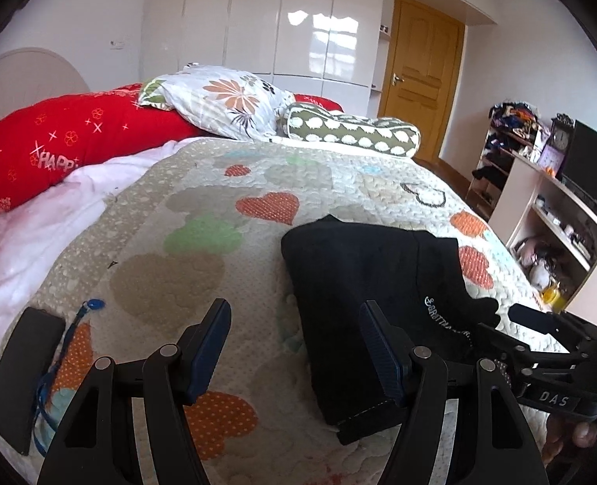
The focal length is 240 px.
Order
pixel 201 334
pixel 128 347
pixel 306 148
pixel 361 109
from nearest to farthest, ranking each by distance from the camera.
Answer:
1. pixel 201 334
2. pixel 128 347
3. pixel 306 148
4. pixel 361 109

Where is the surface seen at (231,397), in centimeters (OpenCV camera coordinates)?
(-4.6, 10.6, 13.6)

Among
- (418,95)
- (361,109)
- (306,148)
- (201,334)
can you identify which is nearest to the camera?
(201,334)

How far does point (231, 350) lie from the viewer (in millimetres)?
167

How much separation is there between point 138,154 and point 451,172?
3044 mm

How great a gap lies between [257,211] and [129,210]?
201 mm

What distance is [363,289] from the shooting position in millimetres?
174

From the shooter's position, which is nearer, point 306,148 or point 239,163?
point 239,163

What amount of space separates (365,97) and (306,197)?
6.430ft

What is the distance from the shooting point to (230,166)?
42.8 centimetres

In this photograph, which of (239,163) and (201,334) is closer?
(201,334)

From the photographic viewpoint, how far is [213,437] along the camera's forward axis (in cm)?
10.9

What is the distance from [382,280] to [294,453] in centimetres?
14.8

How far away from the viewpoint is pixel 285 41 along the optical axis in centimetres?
146.9

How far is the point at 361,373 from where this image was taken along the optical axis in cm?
11.3

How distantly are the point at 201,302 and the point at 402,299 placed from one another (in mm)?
174

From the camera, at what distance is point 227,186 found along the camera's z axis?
372 mm

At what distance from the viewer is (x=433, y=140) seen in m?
2.599

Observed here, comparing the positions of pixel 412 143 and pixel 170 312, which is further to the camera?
pixel 412 143

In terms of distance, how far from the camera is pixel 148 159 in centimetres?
44.5

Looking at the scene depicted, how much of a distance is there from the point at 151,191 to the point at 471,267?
0.505 meters

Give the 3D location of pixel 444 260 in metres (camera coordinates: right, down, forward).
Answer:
(0.147, 0.017, 0.210)

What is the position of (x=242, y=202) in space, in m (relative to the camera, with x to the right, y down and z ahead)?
(-0.081, -0.059, 0.342)
